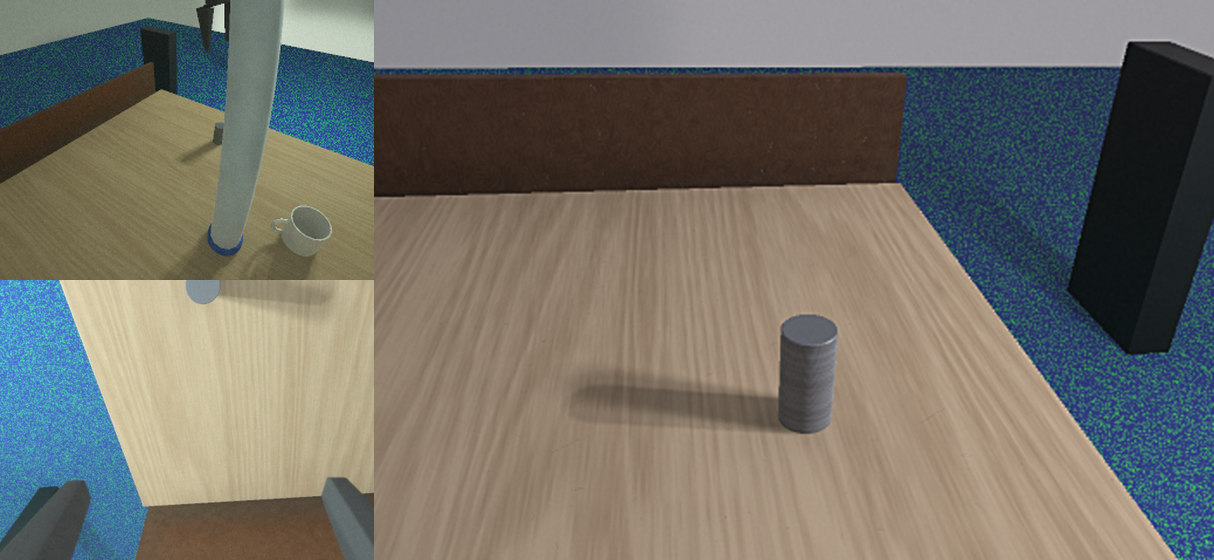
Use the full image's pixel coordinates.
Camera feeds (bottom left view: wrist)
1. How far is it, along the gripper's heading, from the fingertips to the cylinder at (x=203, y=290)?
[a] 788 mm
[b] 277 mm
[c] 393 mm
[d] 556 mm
b
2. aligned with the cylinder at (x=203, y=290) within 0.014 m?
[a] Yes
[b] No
b
